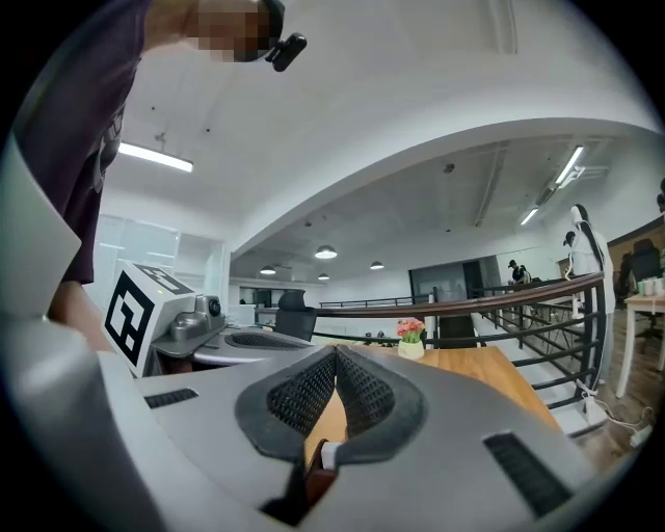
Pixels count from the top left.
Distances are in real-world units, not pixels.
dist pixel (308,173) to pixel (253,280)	5.41 m
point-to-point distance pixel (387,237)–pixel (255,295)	6.54 m
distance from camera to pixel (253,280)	5.97 m
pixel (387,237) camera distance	5.94 m
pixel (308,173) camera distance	1.81 m
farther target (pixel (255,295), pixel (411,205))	Pixel (255,295)
